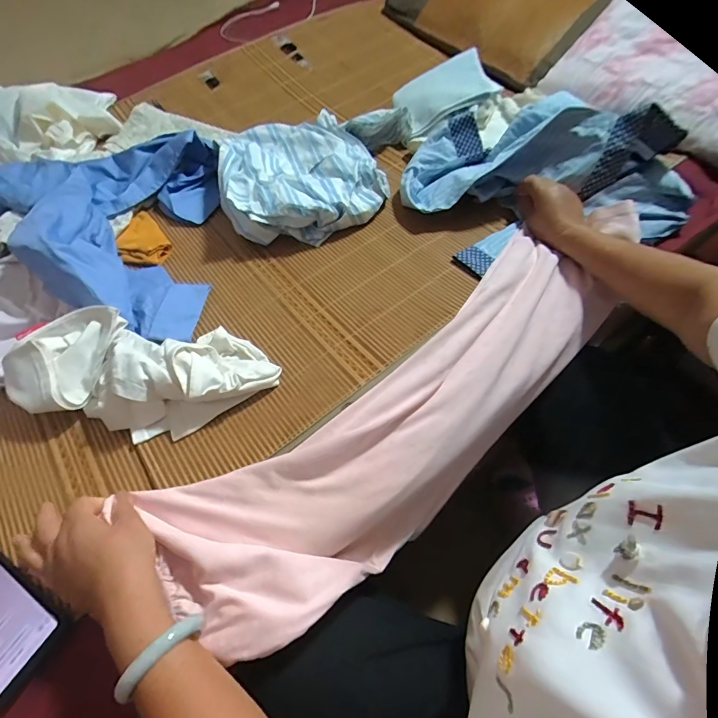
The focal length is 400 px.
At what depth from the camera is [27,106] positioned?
0.837 m

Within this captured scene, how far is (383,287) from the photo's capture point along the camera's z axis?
0.611 meters

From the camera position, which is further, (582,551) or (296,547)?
(296,547)

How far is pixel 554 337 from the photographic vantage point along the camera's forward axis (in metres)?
0.547

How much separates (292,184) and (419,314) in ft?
1.020

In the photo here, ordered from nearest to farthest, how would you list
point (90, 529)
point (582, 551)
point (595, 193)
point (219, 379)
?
point (582, 551) < point (90, 529) < point (219, 379) < point (595, 193)

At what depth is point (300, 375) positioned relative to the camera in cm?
53.2

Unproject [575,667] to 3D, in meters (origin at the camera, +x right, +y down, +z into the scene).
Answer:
(0.124, 0.177, 0.228)

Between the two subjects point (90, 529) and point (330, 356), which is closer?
point (90, 529)

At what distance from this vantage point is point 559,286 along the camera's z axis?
0.575m

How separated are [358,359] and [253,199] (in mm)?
327

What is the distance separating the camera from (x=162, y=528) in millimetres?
408

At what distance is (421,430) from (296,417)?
0.154 m

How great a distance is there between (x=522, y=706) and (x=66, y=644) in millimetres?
409

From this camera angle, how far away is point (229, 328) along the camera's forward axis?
0.586 metres

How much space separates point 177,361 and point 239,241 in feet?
0.947

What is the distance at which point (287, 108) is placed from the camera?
0.962 metres

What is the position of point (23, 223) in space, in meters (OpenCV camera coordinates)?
(-0.496, -0.200, 0.588)

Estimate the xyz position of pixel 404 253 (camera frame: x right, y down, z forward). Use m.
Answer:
(0.074, -0.171, 0.647)

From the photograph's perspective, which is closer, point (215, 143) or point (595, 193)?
point (595, 193)

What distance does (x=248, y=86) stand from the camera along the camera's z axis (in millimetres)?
994

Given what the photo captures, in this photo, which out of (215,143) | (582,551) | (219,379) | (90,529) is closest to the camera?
(582,551)

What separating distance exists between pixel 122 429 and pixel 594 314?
0.661 meters
